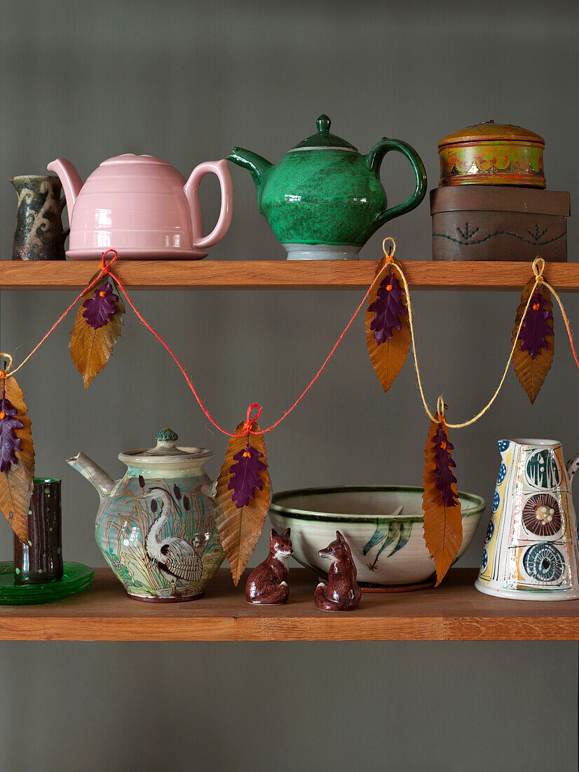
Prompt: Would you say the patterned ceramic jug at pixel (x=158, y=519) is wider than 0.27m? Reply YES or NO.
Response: NO

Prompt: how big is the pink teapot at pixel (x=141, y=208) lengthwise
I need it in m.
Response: around 0.19m

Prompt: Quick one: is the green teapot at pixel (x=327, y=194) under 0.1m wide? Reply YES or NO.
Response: NO

